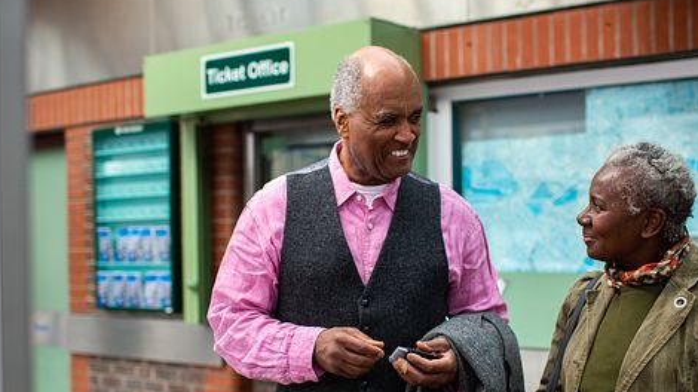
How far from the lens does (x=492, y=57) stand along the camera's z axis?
459 cm

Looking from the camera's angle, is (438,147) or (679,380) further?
(438,147)

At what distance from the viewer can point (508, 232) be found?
465 cm

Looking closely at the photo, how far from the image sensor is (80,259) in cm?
679

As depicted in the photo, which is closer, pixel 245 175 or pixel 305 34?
pixel 305 34

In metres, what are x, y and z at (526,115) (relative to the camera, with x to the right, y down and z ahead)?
(0.86, -0.39, 4.64)

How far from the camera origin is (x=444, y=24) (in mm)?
4801

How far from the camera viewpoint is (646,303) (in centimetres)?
223

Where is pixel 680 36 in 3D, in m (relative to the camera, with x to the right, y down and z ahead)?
(1.38, -0.67, 3.98)

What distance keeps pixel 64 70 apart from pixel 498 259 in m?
3.67

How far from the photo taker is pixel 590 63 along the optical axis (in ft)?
14.1

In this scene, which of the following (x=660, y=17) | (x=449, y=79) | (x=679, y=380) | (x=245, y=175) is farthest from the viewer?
(x=245, y=175)

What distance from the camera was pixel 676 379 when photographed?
2.10 m

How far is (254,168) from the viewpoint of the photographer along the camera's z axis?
230 inches

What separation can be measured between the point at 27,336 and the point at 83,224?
5714 mm

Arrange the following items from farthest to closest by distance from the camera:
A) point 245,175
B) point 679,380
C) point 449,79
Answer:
point 245,175 > point 449,79 > point 679,380

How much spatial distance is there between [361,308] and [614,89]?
257 centimetres

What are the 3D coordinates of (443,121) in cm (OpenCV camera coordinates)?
(48, -38, 485)

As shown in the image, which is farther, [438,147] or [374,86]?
[438,147]

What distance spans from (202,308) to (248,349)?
3.70 m

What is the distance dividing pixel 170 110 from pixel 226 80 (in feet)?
1.58

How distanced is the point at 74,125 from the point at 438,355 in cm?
516

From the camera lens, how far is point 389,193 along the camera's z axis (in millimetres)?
2278
